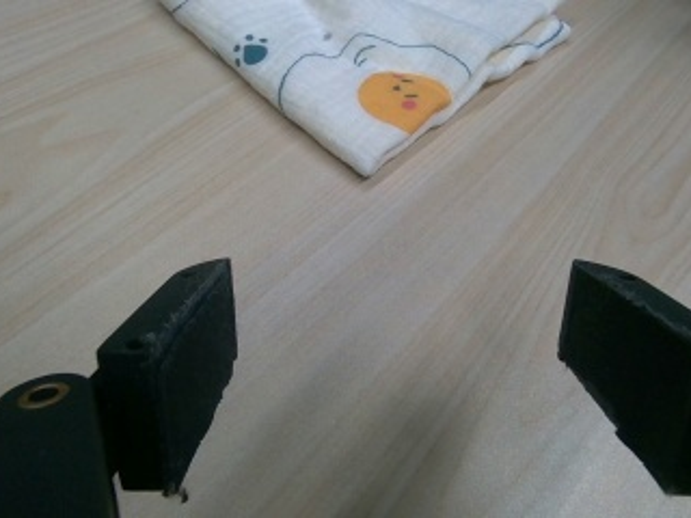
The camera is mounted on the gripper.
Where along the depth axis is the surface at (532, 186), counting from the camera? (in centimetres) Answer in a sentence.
The camera sees the surface at (532, 186) at a depth of 17 cm.

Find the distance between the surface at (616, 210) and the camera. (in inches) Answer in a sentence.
From where the picture was taken, the surface at (616, 210) is about 7 in away.

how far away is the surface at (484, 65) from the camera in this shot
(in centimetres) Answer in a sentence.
Relative to the camera, the surface at (484, 65) sits at a depth of 20 cm.

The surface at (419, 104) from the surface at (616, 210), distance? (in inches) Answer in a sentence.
A string stretched from the surface at (419, 104) to the surface at (616, 210) would measure 3 in.

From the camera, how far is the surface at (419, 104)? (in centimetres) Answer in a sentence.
The surface at (419, 104) is at a depth of 18 cm.

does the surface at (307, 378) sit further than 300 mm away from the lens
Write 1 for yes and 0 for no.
0

